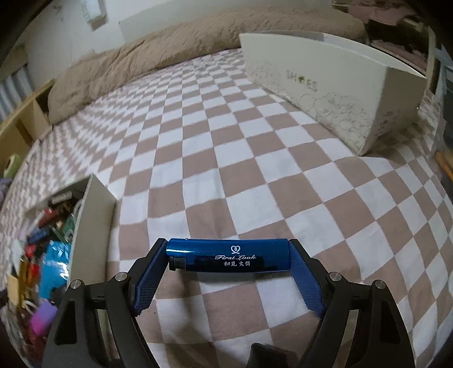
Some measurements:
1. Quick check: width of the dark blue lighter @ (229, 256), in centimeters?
I'd say 2.1 cm.
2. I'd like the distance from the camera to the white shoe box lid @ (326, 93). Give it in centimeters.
14.7 cm or so.
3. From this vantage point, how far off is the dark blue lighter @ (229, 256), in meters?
0.098 m.
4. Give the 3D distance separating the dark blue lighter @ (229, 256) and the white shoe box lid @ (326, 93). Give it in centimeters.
Approximately 18.9 cm.
